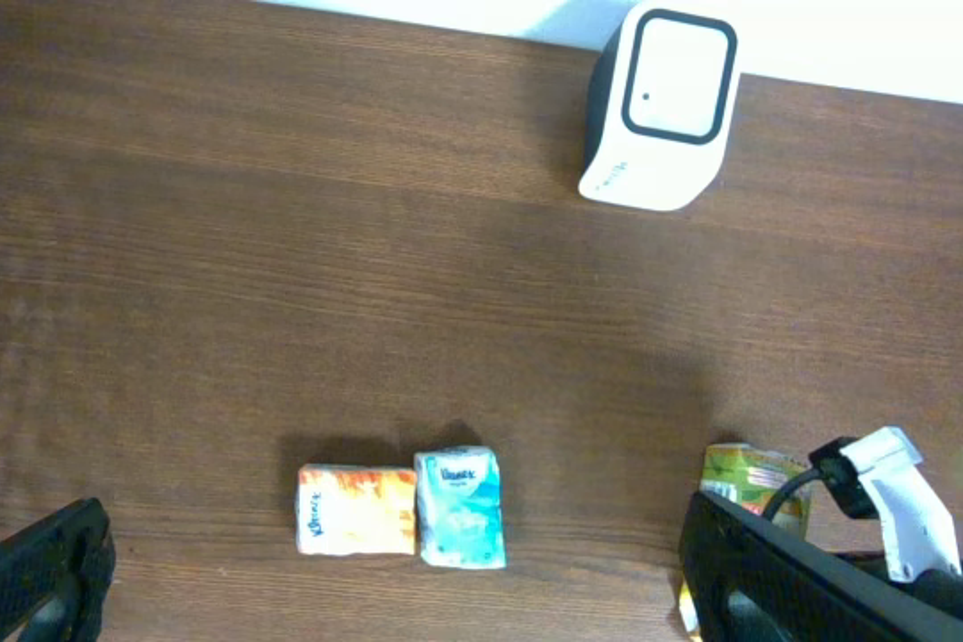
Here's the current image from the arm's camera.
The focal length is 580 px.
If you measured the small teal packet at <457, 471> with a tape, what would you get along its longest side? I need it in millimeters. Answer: Approx. 73 mm
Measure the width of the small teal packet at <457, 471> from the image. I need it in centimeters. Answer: Approx. 5.1 cm
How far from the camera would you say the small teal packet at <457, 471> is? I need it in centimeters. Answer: Approx. 37.1 cm
